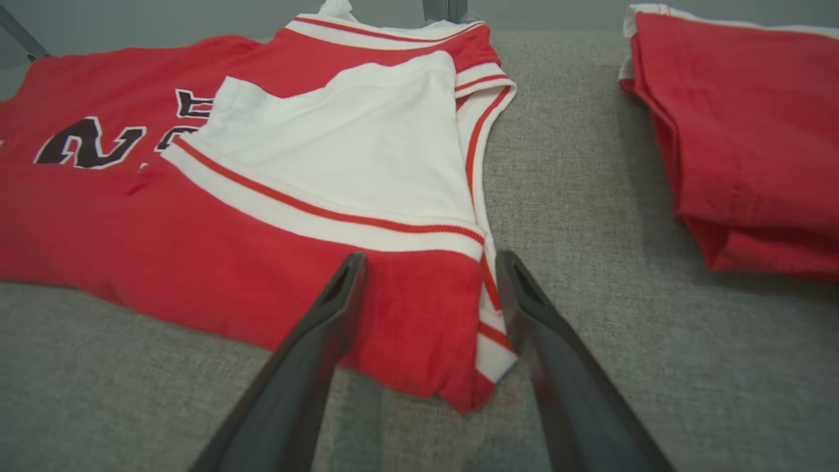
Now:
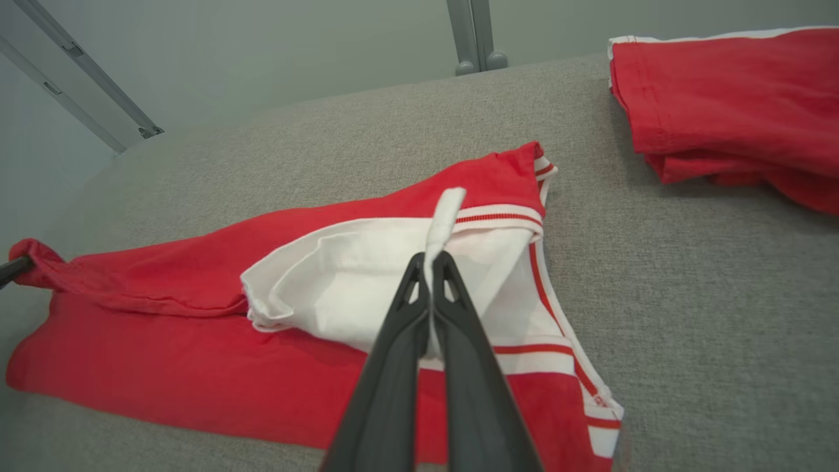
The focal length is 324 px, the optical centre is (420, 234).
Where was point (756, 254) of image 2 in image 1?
[838, 416]
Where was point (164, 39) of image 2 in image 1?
out of view
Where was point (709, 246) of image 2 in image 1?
[771, 393]
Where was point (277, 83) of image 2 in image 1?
[198, 17]
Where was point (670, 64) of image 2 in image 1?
[729, 58]
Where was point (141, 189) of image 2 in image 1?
out of view
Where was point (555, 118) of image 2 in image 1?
[537, 116]
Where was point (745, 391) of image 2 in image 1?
out of view
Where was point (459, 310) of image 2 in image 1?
on the gripper
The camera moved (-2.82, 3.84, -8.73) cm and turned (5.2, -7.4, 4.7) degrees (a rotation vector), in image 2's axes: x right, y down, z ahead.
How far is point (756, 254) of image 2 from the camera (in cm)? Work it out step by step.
In image 1: (838, 416)
Lens distortion: too large to triangulate
Estimated depth ≈ 14.9 cm
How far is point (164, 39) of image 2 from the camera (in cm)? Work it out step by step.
In image 1: out of view, so can't triangulate
Estimated depth ≈ 70.9 cm
